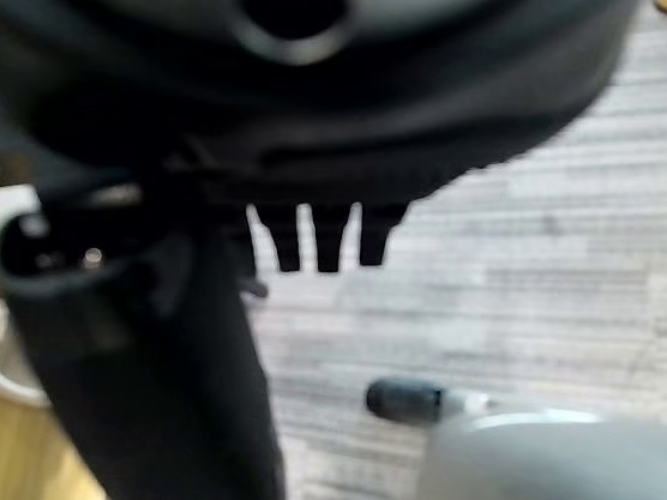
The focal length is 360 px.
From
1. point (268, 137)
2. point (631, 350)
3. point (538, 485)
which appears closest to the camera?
point (268, 137)

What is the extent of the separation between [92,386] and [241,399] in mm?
28

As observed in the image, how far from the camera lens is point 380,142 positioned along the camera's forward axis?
0.057m

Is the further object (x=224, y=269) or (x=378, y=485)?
(x=378, y=485)

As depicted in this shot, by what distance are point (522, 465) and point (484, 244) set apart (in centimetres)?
46.5

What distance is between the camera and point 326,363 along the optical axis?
58.7cm

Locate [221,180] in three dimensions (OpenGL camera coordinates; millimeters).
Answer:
(-19, 12, -62)

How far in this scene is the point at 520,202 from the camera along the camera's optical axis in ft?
1.889

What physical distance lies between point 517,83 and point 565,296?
562 mm

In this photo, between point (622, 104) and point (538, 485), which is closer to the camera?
point (538, 485)

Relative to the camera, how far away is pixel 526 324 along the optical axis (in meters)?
0.522

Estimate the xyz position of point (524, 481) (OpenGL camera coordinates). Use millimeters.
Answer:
(76, -92, -140)

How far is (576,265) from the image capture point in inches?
20.66

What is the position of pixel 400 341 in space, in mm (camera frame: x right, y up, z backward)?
(105, -144, -565)

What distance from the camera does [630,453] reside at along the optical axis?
0.133m

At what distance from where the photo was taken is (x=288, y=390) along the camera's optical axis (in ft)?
1.947

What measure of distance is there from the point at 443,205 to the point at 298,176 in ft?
1.913

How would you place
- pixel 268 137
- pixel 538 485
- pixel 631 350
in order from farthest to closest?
pixel 631 350 → pixel 538 485 → pixel 268 137

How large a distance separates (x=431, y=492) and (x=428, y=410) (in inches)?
11.35

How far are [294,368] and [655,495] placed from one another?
533 mm

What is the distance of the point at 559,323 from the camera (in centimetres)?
50.9

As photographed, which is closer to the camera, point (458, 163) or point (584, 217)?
point (458, 163)

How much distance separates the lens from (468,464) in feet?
0.552
